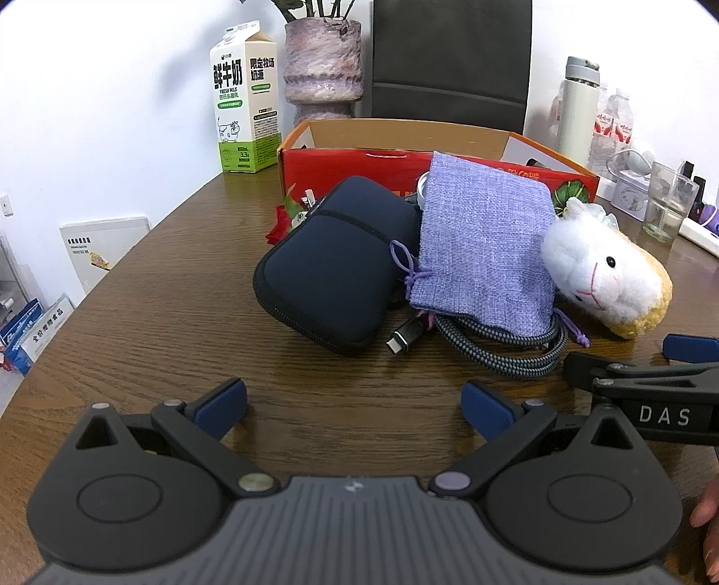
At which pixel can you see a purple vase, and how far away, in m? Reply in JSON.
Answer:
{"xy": [324, 68], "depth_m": 0.405}

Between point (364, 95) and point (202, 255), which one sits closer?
point (202, 255)

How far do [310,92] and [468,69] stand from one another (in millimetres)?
245

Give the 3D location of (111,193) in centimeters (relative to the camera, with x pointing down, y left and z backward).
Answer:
(-28.1, 64.3, -67.5)

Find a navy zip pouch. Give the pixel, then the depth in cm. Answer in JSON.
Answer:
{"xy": [333, 266], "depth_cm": 17.1}

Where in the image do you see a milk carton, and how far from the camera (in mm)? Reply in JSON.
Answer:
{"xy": [245, 99], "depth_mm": 370}

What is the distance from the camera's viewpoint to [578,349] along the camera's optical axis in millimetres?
174

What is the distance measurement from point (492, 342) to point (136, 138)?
0.820m

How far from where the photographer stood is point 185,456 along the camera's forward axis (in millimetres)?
68

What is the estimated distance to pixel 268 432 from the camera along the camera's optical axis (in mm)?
137

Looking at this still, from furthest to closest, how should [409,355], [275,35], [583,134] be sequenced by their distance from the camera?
[275,35] > [583,134] > [409,355]

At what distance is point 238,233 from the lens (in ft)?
0.941

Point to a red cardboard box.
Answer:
[351, 169]

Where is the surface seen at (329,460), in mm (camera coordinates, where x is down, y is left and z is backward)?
(66, 11, -128)

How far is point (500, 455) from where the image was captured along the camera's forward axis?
6.7 cm

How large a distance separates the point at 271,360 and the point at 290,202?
0.117 meters

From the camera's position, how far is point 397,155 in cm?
25.7

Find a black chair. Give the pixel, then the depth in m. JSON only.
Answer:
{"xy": [450, 63], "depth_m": 0.401}

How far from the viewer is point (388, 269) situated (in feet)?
0.596

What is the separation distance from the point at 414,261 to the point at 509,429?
121 mm

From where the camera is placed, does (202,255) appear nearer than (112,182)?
Yes

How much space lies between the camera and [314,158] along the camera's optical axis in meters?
0.256

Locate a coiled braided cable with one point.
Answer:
[508,351]
